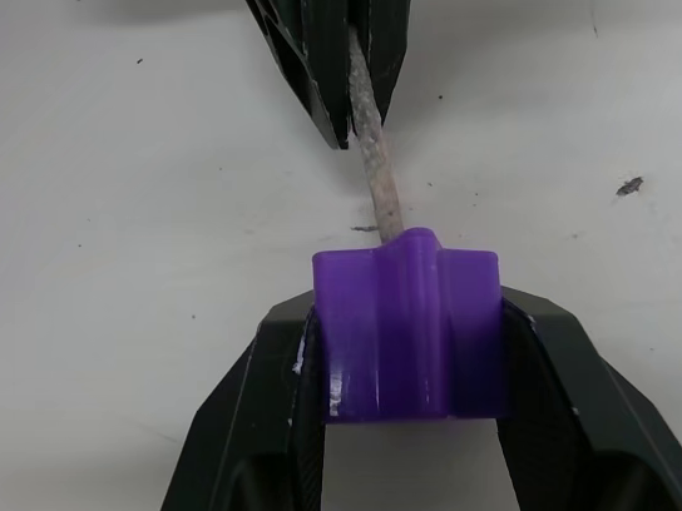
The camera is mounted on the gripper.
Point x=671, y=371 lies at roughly 9 cm from the camera.
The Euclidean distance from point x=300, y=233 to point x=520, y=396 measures 6 cm.
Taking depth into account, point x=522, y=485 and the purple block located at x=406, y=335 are 3 cm apart.
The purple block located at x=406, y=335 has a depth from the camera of 8 cm.
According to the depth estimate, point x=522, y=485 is 7 cm from the camera.
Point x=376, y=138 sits 10 cm from the camera.
